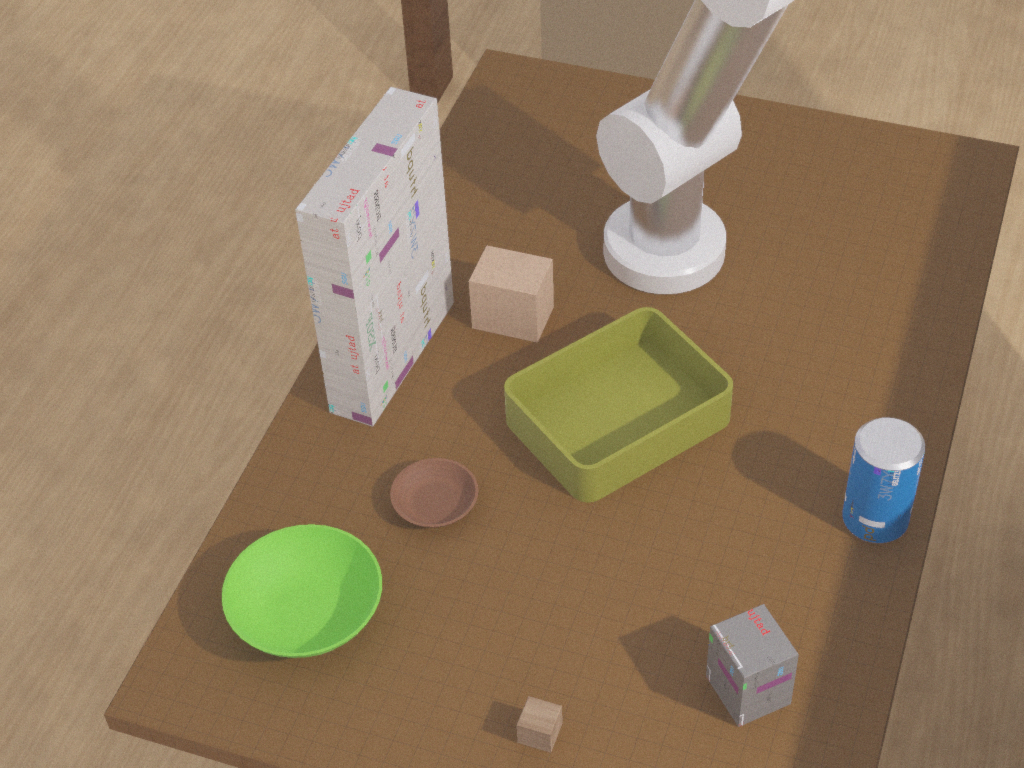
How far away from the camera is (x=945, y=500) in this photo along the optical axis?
252.8 centimetres

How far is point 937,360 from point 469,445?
51.9 cm

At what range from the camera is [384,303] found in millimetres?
1778

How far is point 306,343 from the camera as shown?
278.8cm

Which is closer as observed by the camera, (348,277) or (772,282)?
(348,277)

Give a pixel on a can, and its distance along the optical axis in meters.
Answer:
(883, 479), 1.642 meters

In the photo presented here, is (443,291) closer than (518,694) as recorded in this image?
No

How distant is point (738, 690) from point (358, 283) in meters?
0.536

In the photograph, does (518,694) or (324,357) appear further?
(324,357)

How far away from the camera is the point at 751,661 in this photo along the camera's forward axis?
60.36 inches

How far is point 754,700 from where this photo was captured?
156.1 centimetres

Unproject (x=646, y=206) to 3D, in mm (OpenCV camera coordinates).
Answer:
(149, -196, 1912)

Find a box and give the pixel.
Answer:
(751,665)

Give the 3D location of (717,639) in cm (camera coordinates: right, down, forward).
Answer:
(18.5, 23.0, 155.4)

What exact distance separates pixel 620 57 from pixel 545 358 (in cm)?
123.8

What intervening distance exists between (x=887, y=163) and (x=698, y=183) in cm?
32.8

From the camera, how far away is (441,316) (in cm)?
194.3

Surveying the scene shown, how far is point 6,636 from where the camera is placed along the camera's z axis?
2423mm

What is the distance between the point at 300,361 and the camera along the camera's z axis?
276.1 centimetres
